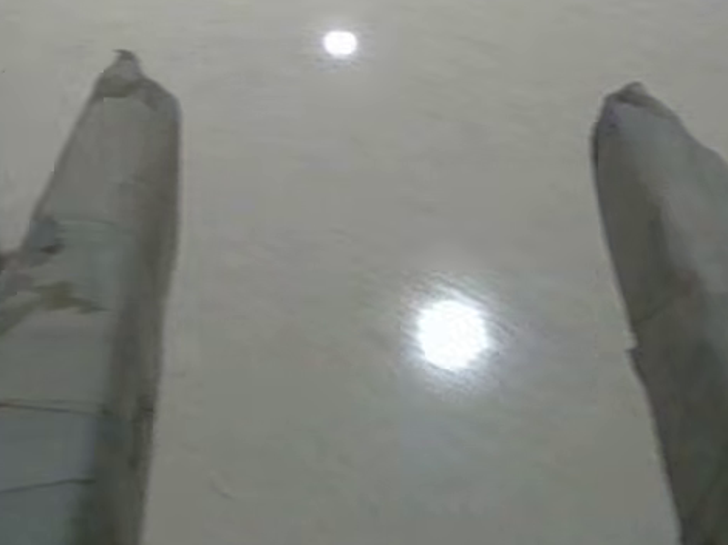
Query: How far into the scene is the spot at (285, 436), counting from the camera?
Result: approximately 41.0 cm
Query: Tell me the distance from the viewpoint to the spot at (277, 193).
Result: approximately 45.4 cm
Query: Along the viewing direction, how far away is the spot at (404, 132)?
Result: approximately 45.8 cm
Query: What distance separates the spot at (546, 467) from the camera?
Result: approximately 39.3 cm
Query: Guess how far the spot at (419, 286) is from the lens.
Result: approximately 42.8 cm
